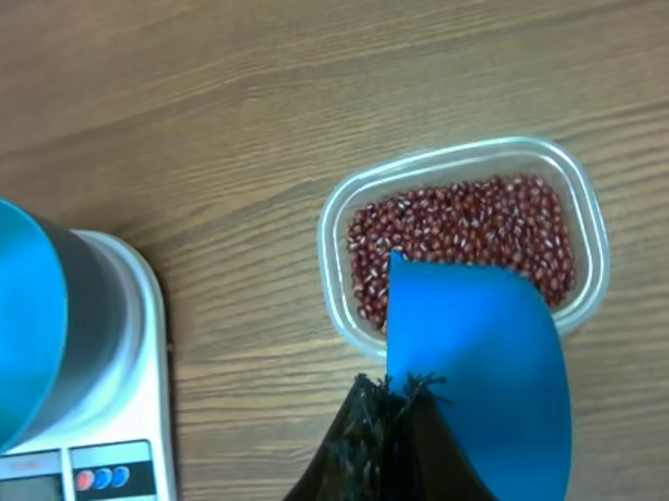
For alignment with the bowl at (507, 156), the direction of travel is right.
You point straight at the white scale at (98, 457) after moving 22.0 cm to the left and 22.0 cm down.
